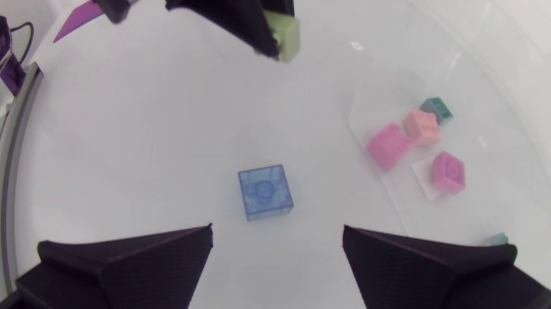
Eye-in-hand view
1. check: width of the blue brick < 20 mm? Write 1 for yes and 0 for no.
0
